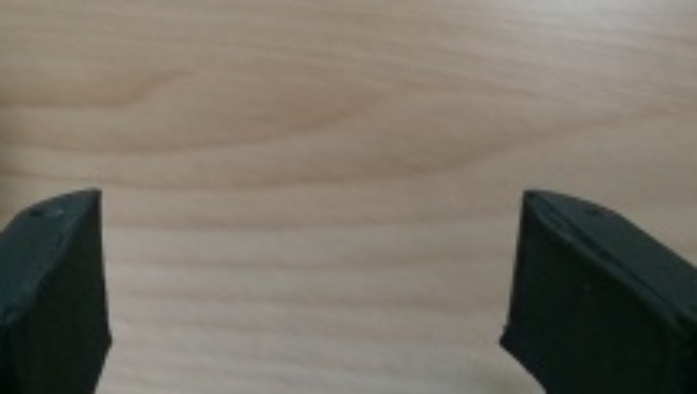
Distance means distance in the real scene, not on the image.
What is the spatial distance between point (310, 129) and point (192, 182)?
0.096 ft

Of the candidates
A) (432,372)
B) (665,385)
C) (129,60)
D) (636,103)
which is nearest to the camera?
(665,385)

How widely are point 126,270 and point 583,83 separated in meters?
0.107

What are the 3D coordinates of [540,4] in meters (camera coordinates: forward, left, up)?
(0.179, -0.045, 0.046)

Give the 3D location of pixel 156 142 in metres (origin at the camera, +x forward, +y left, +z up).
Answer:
(0.164, 0.046, 0.013)

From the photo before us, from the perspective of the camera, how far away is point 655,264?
0.269ft

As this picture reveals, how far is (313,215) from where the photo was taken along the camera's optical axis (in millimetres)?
149

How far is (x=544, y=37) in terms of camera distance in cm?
17.3

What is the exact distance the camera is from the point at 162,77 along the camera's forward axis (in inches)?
6.95

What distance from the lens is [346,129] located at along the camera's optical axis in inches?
6.37

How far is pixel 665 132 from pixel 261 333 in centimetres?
9.1

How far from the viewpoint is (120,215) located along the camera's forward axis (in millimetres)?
153

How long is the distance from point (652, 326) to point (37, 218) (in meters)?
0.070

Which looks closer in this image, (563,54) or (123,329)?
(123,329)

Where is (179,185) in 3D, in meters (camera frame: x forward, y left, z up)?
(0.156, 0.038, 0.003)

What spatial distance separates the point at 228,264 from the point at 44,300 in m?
0.074

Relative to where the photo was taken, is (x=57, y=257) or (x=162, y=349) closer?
(x=57, y=257)

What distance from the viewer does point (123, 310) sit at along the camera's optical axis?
0.139 metres

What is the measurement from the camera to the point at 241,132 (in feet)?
0.538

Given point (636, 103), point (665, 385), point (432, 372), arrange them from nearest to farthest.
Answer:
point (665, 385)
point (432, 372)
point (636, 103)

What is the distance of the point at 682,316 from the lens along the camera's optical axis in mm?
72

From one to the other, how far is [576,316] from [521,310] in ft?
0.048

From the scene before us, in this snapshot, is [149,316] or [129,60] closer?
[149,316]
